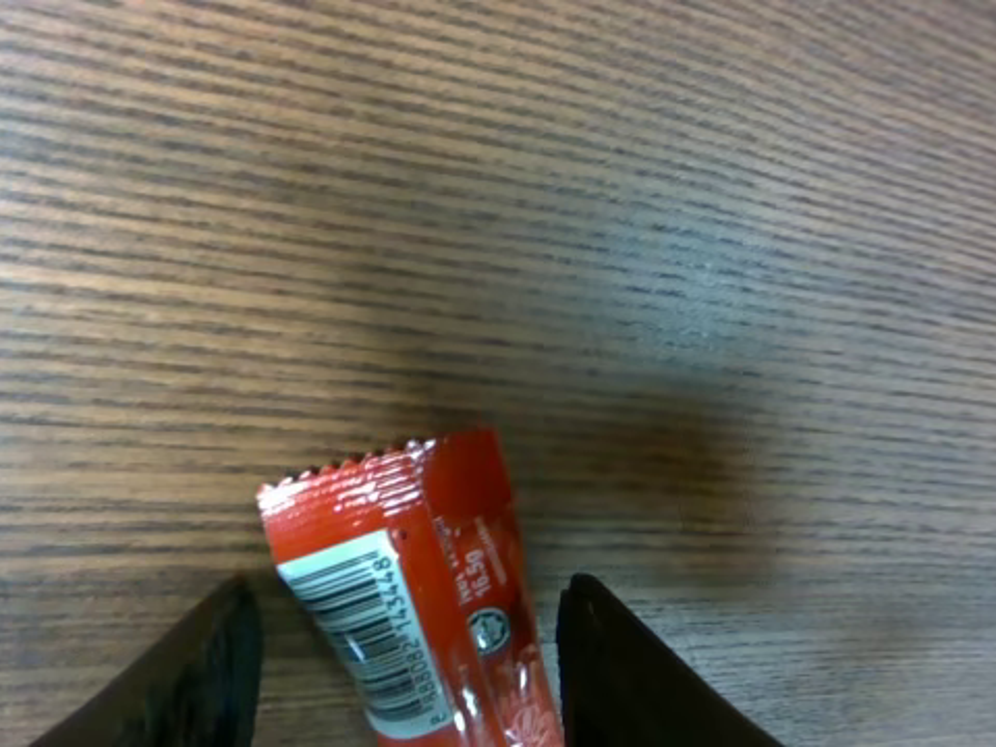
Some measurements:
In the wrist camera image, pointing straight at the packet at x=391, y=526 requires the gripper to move up.
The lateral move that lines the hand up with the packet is 0.002 m left.
